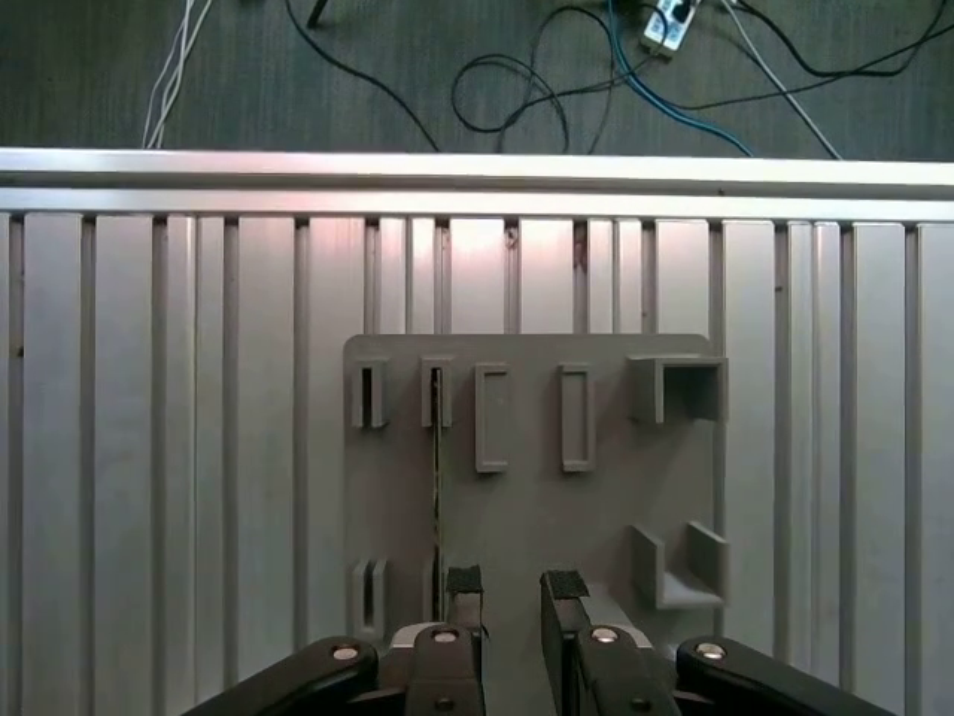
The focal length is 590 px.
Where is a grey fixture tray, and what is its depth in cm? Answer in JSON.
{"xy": [577, 439], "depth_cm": 32.2}
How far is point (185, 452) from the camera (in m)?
0.329
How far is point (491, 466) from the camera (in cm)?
31.7
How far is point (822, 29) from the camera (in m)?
1.220
